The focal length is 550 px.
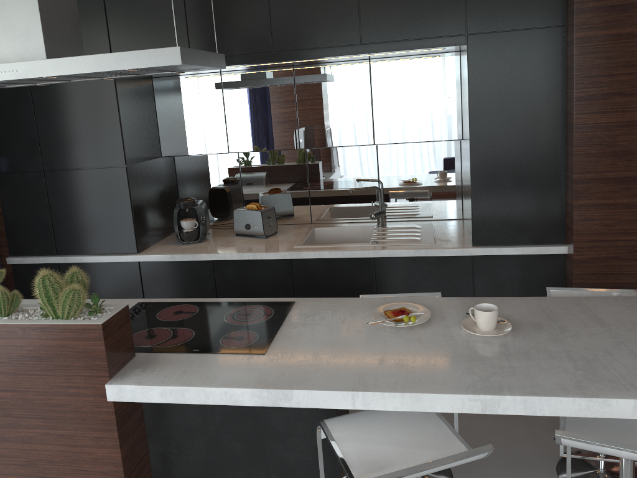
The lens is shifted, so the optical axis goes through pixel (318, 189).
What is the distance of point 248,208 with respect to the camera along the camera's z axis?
369 cm

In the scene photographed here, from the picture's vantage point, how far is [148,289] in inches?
138

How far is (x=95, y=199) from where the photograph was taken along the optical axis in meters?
3.47

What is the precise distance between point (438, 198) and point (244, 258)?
1386 mm

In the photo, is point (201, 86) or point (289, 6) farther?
point (201, 86)

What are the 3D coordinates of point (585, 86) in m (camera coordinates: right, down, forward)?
(1.32, -0.51, 2.72)

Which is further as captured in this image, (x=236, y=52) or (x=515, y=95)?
(x=236, y=52)

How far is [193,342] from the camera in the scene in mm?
2114

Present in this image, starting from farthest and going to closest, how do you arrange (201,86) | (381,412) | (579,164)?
(201,86)
(579,164)
(381,412)

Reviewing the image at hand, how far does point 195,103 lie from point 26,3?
5.66 feet

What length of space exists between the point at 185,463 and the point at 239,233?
70.4 inches

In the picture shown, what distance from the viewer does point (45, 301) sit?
189 cm

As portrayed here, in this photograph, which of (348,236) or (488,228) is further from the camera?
(348,236)

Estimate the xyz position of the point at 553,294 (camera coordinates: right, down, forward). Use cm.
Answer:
(105, 47, 245)

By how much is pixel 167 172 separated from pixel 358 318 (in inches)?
86.6

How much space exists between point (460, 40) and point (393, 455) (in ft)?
6.95

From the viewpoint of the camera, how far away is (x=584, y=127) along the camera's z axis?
275 centimetres

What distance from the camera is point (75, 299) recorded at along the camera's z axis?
1.88 meters

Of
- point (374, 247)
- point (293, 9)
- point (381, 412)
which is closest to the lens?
point (381, 412)

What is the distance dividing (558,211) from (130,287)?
262 cm

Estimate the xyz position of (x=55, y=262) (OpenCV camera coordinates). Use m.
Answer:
(-1.71, 0.47, 3.57)

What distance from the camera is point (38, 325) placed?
1.89 metres

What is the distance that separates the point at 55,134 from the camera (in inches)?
135
